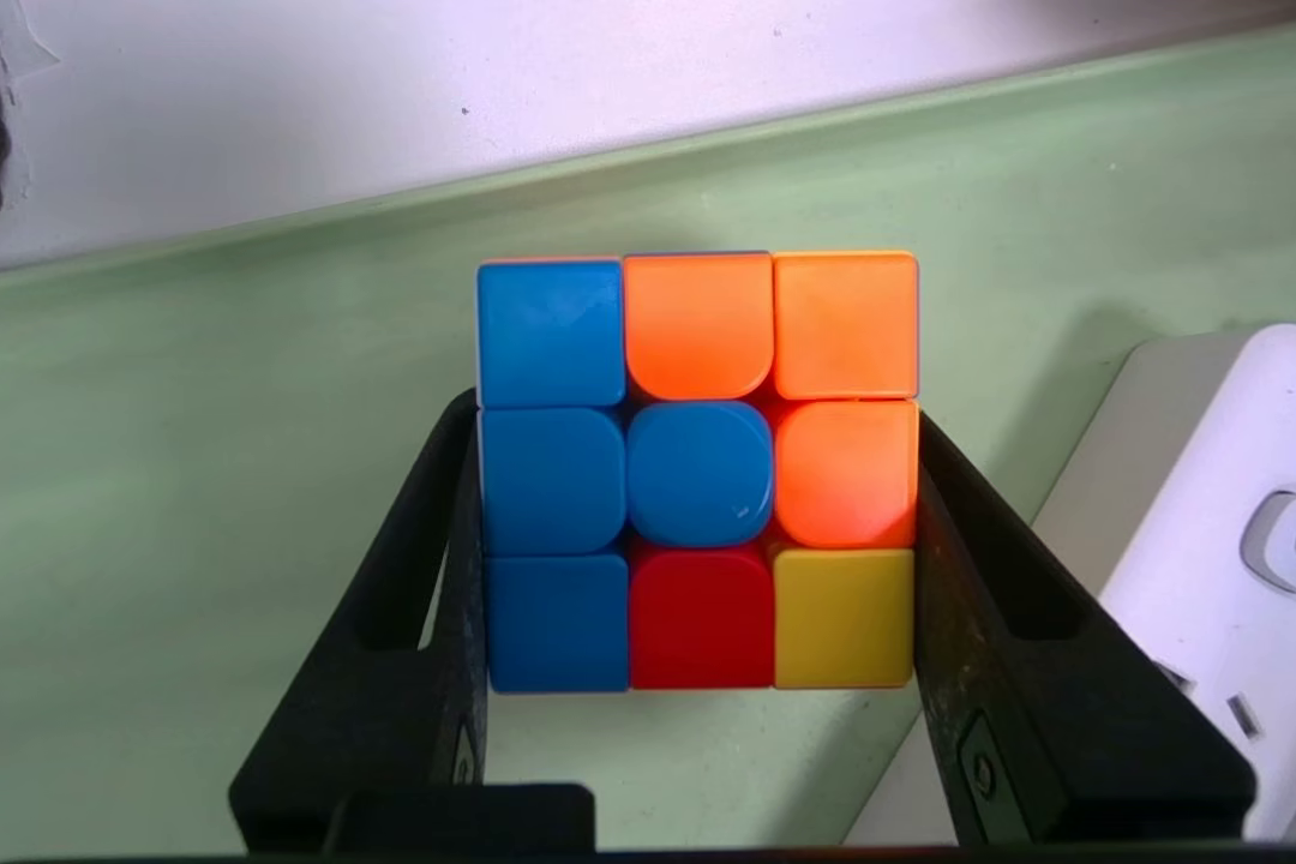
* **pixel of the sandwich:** not in the image
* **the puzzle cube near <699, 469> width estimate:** 6.4 centimetres
